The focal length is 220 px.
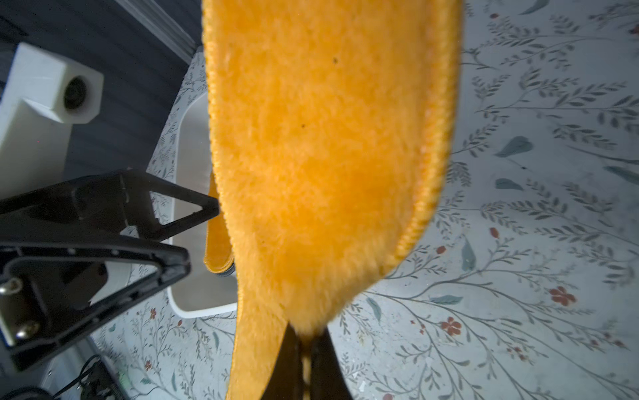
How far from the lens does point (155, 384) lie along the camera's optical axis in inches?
14.81

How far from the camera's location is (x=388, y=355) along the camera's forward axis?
237 mm

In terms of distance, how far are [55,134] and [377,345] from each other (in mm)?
310

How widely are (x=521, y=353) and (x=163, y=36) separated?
898mm

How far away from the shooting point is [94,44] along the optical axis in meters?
0.52

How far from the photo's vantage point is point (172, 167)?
52.8 cm

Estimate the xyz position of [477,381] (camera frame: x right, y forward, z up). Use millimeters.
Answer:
(151, 201, -155)

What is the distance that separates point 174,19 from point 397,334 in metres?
0.81

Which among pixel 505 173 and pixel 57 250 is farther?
pixel 505 173

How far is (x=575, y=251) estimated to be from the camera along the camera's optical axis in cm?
19.4

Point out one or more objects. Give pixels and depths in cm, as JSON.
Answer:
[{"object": "orange-yellow insole", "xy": [321, 139], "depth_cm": 6.2}, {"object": "white storage box", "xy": [193, 305], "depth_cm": 29.9}]

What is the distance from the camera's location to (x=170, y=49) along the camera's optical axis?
2.107 feet

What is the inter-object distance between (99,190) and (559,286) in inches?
14.62

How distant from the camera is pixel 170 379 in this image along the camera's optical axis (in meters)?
0.36

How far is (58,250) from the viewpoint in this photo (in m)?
0.10

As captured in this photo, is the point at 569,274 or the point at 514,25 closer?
the point at 569,274

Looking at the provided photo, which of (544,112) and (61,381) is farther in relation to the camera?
(61,381)

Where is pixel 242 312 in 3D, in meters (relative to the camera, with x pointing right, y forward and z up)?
(-0.029, 0.097, -0.046)
